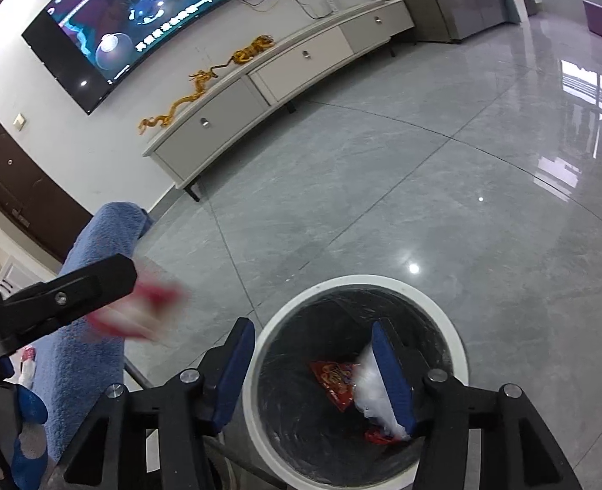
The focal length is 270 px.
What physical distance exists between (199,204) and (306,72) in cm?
91.4

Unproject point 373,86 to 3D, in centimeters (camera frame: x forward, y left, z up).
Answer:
(118.3, -36.8, 83.0)

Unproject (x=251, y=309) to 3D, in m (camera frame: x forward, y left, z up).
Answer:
(0.731, 0.139, -0.179)

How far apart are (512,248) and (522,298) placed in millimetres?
119

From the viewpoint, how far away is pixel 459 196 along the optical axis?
1.947 feet

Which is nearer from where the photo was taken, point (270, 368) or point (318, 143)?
point (270, 368)

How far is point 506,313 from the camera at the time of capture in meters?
0.39

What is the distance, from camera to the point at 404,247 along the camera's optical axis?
599 mm

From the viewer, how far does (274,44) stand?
1.18 m

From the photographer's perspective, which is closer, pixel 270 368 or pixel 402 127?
pixel 270 368

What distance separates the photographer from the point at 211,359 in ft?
0.29

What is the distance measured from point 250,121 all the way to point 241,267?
2.698 feet

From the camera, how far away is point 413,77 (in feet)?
3.51

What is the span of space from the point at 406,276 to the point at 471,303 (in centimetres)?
15.9

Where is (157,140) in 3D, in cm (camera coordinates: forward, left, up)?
(109.6, 69.5, 50.7)

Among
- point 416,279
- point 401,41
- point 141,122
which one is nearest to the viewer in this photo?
point 416,279

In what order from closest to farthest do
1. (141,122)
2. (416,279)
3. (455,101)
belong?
(416,279), (455,101), (141,122)

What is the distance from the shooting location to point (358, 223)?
712 millimetres

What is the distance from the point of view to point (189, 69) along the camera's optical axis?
3.863 ft

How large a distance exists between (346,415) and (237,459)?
218 millimetres

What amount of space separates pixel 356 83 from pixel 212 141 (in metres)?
0.85

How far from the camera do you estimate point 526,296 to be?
38.0 cm

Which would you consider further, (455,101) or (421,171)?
(455,101)
